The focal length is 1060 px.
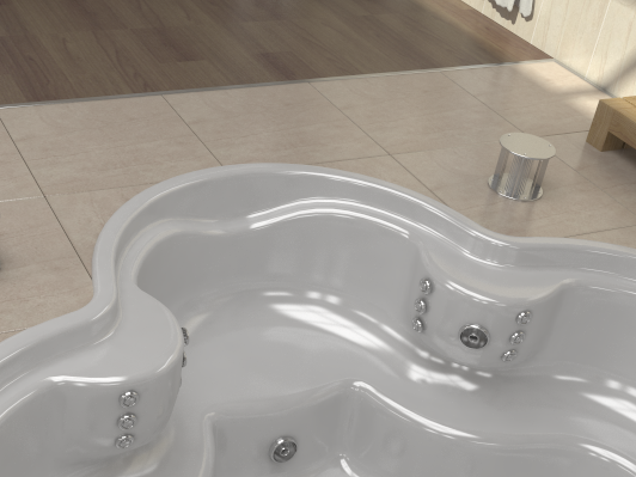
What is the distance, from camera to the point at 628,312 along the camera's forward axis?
2.72 meters

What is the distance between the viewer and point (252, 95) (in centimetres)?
323

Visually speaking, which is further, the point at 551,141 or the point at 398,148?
the point at 551,141

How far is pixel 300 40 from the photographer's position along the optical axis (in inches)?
145

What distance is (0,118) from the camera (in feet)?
9.37

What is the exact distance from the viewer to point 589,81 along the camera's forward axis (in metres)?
3.72

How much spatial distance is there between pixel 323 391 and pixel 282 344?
0.65 ft

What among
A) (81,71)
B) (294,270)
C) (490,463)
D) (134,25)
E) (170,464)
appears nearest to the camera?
(170,464)

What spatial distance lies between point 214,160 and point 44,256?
2.14ft

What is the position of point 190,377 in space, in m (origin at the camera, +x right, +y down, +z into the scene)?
(-0.32, 0.35, 2.67)

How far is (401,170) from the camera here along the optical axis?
2952 millimetres

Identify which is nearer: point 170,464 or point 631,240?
point 170,464

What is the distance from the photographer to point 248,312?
2.90 metres

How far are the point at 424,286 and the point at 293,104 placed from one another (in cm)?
84

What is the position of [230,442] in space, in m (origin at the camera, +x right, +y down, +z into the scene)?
(-0.22, 0.51, 2.63)

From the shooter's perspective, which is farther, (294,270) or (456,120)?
(456,120)

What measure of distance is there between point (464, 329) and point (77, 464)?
3.23 feet

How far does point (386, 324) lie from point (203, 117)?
2.60 ft

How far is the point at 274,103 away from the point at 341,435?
102cm

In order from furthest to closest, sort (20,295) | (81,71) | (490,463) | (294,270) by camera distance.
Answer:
(81,71)
(294,270)
(490,463)
(20,295)

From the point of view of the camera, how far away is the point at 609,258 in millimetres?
2717

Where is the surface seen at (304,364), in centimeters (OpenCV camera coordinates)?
(-4, 33, 279)

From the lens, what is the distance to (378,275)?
9.41 feet
